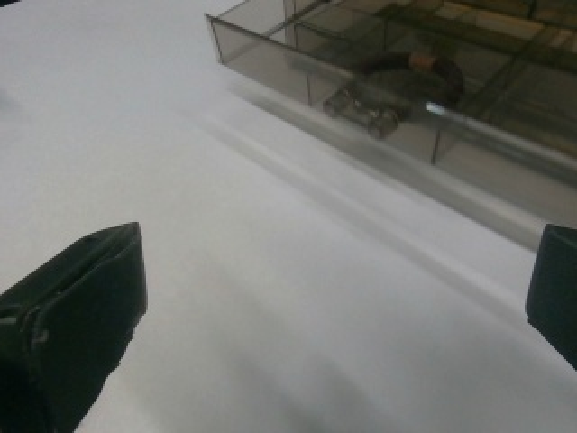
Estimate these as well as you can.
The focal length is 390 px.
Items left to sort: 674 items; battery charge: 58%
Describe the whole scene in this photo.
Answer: A see-through, grey-tinted container with dividers sits on a plain white surface at the upper right. Inside it is a dark, curved band-like item with a brownish section, near a pair of small rounded shiny pieces. Two dark gripper fingers show at the left and right edges of the view.
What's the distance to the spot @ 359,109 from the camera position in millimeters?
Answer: About 176 mm.
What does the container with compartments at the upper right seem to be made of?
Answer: Smoky, see-through plastic
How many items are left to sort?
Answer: There are 674 items left to sort.
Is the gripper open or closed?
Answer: The gripper is open.
